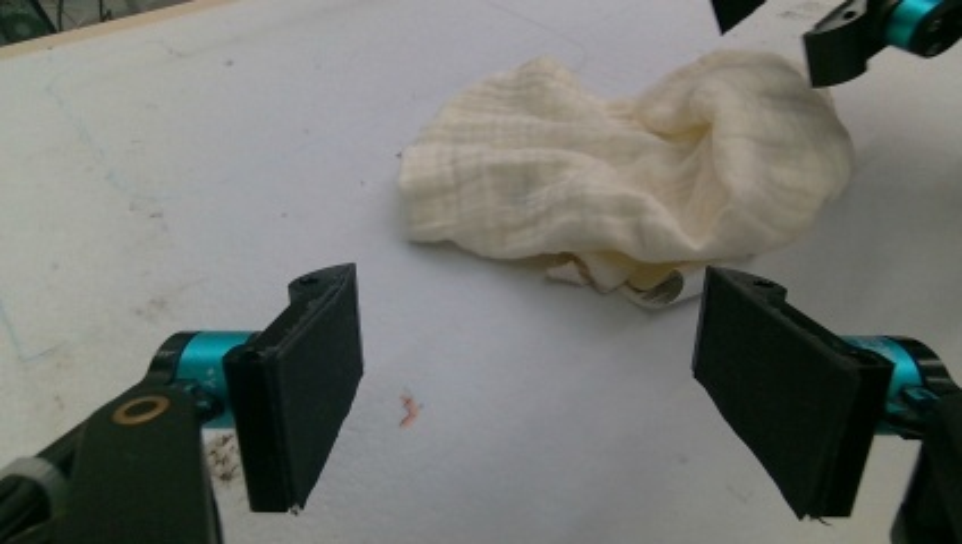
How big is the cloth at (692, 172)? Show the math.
Actual size ≈ 17.8 cm
Edges: (400, 180), (851, 168)
Size in the image = √((851 − 400)² + (180 − 168)²) = 451 px
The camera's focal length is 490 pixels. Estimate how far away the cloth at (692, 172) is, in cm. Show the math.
Distance = focal length × actual size / size in the image = 490 × 17.8 / 451 = 19.3 cm
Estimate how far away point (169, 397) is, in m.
0.067
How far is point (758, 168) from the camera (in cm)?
18.1
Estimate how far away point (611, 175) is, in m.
0.205
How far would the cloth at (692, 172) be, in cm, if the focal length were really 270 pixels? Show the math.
Distance = focal length × actual size / size in the image = 270 × 17.8 / 451 = 10.7 cm
